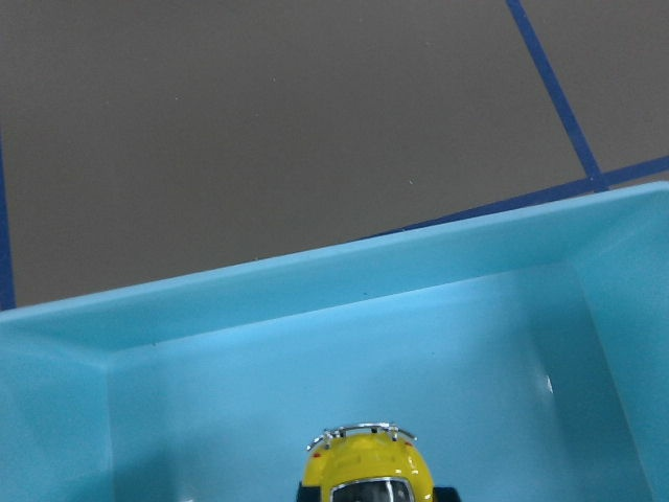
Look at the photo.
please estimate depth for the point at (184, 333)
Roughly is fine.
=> That's 11 in.
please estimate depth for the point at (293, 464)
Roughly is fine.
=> That's 11 in.
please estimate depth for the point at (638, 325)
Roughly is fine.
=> That's 10 in.
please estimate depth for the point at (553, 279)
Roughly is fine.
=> That's 12 in.
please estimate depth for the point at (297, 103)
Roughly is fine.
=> That's 14 in.
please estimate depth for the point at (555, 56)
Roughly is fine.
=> That's 14 in.
